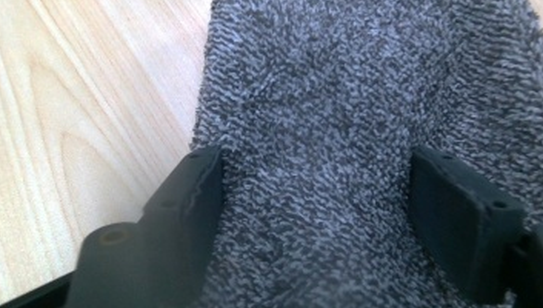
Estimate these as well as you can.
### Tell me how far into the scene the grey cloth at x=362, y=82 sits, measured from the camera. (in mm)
105mm

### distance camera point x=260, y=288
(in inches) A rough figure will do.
3in

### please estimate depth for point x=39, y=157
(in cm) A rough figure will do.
13cm

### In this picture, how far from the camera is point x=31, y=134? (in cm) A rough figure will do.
14cm

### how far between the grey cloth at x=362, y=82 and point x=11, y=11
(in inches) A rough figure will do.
7in

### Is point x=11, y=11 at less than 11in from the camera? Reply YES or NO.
YES

